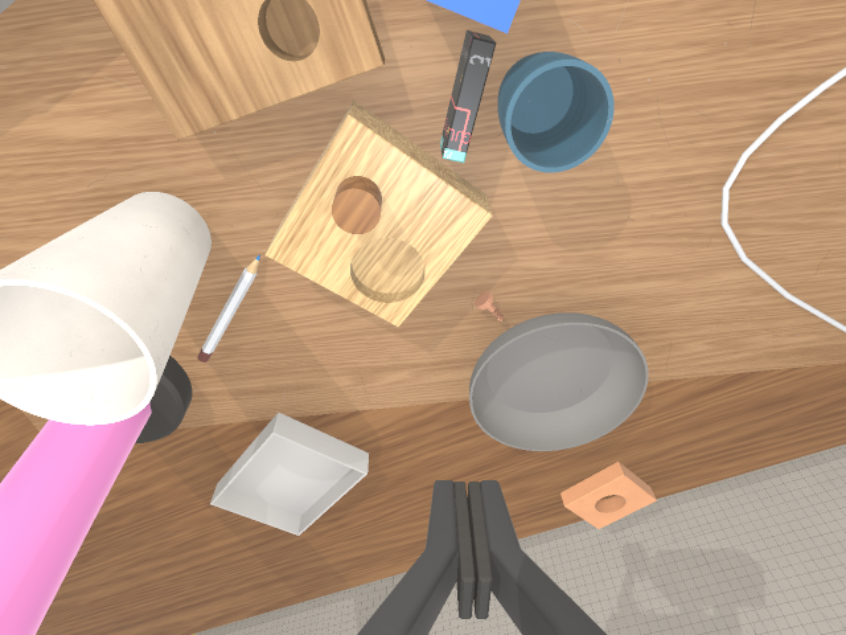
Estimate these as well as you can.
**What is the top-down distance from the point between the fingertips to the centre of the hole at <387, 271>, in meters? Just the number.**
0.048

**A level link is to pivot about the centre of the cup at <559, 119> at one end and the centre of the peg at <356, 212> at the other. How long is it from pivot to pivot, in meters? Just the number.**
0.098

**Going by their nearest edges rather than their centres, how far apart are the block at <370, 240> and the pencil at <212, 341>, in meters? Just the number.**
0.017

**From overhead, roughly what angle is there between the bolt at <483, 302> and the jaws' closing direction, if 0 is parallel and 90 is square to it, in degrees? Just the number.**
48

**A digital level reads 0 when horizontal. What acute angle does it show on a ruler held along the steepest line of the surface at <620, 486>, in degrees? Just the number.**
1

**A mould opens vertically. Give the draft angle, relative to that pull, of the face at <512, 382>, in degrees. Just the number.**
90

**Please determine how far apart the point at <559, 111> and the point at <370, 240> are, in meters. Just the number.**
0.116

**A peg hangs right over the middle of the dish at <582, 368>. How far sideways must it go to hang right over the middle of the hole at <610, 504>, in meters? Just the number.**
0.168

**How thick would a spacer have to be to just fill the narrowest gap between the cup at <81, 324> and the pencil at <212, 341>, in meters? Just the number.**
0.021

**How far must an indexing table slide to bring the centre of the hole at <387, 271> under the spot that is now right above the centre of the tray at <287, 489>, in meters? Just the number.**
0.224

